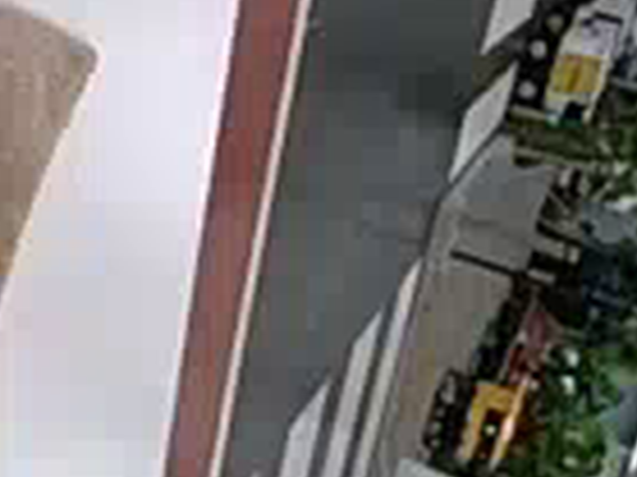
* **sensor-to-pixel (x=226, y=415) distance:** 3.85 meters.
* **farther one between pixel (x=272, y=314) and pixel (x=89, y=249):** Pixel (x=272, y=314).
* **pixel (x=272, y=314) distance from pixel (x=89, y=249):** 3.47 meters.
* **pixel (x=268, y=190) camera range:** 3.45 meters.
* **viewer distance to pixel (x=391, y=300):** 6.56 meters.
